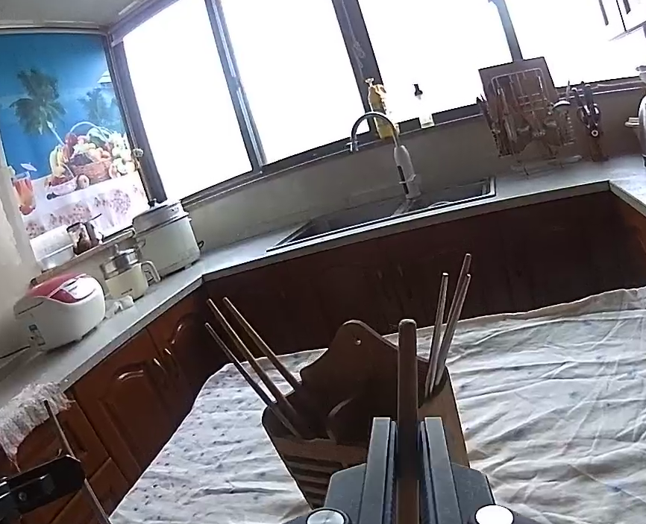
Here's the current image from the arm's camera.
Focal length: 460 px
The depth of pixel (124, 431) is 1206 mm.
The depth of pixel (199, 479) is 535 mm.
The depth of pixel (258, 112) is 2263 mm.
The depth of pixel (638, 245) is 931 mm.
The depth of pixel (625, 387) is 409 mm.
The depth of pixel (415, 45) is 1892 mm.
